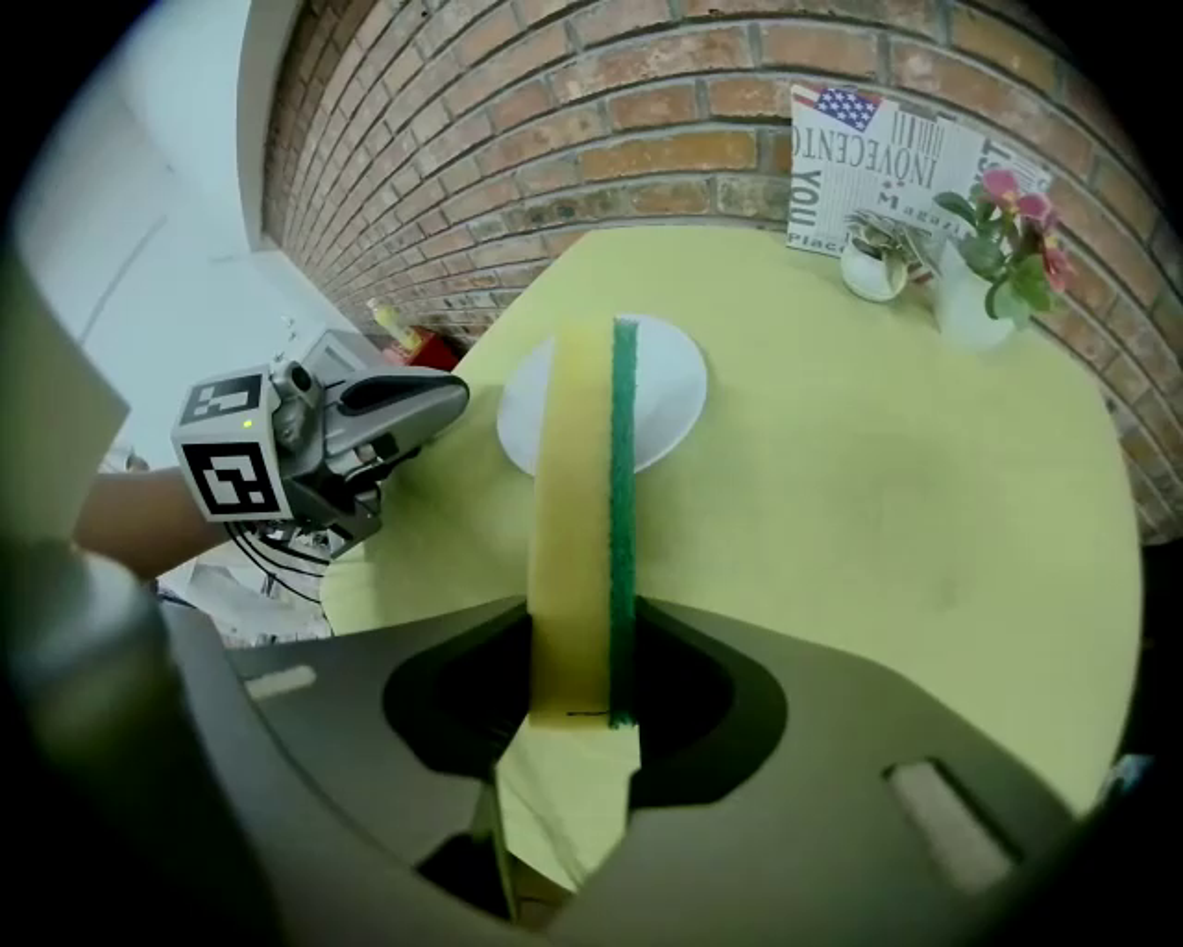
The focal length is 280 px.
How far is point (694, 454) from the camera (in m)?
0.162
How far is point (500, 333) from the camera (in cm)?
29.2
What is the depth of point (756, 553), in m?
0.128
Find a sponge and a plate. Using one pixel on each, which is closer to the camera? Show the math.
Sponge: at (581, 583), depth ≈ 8.8 cm
Plate: at (671, 370), depth ≈ 18.4 cm
Depths: 8.8 < 18.4
Closer to the camera: sponge
